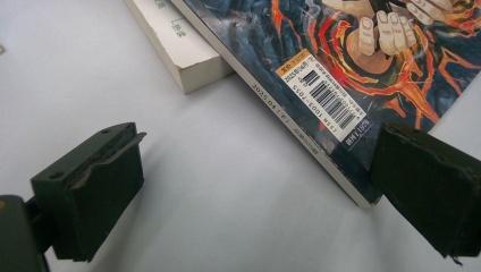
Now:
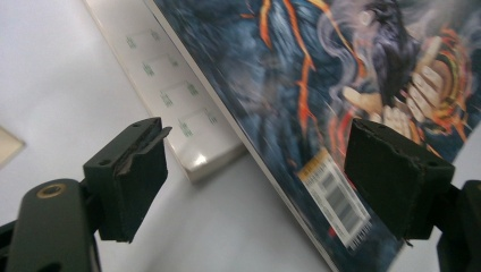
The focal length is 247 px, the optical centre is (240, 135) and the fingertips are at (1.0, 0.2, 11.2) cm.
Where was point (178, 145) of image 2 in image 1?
[170, 45]
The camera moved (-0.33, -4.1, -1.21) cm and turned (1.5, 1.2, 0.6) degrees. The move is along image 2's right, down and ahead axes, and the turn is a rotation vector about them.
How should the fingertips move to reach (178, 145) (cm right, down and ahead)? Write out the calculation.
In image 1: (170, 45)
Lens distortion: small
Corrected for the turn = (170, 45) rotated by (-1.5, -1.2, -0.6) degrees = (164, 52)
Parallax in y = 52 − 145 = -93 px
Pixels from centre = 52 − 135 = -83 px
Depth = (focal length × move down − pixels from centre × move ahead) / parallax = (247 × (-4.1) − (-83) × (-1.21)) / (-93) = (-1012.7 − 100.43) / (-93) = -1113.13 / (-93) = 12.0 cm
Right of the camera = (x − centre x) × depth / focal length = (178 − 240) × 12.0 / 247 = -3.0 cm
Down from the camera = (y − centre y) × depth / focal length = (145 − 135) × 12.0 / 247 = 0.5 cm
Offset = (right, down, depth) − fingertips = (-3.0, 0.5, 12.0) − (1.0, 0.2, 11.2) = (-4.0, 0.3, 0.8) cm
Between the fingers? maybe
